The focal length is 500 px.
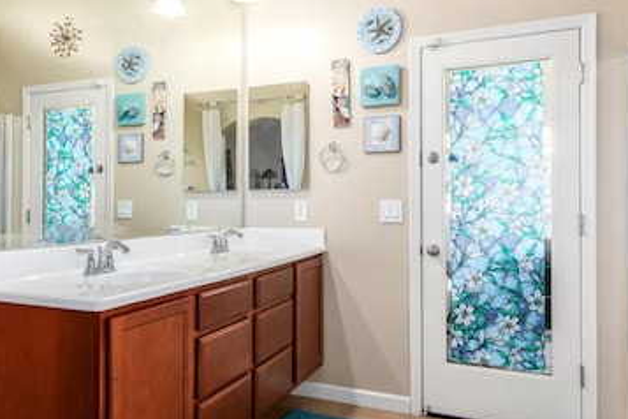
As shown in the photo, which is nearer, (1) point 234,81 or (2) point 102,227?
(2) point 102,227

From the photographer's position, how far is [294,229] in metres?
3.04

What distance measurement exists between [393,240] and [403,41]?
3.63ft

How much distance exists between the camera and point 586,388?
8.48 feet

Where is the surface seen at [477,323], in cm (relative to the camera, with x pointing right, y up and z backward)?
(85, -59, -276)

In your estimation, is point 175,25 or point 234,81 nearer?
point 175,25

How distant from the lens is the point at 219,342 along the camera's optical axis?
1934 millimetres

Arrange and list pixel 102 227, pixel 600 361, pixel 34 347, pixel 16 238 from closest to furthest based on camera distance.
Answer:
pixel 34 347 < pixel 16 238 < pixel 102 227 < pixel 600 361

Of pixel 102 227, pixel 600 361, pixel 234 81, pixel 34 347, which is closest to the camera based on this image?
pixel 34 347

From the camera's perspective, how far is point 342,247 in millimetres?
2970

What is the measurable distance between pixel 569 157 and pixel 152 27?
2.16 m

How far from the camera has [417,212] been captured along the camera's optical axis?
280cm

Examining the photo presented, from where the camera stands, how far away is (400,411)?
2.88 metres

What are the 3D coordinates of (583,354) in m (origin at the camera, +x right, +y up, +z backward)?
(1.29, -0.70, -2.59)

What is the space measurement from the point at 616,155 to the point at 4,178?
2655mm

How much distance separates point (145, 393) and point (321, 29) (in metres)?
2.25

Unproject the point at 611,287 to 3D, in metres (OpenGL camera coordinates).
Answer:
(1.41, -0.37, -2.56)

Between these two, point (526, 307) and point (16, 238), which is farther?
point (526, 307)

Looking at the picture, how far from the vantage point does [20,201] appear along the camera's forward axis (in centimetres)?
174

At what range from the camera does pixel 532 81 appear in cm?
263

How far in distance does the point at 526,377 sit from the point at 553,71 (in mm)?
1536

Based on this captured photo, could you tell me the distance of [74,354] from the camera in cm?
140

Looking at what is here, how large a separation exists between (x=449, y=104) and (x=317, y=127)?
747mm
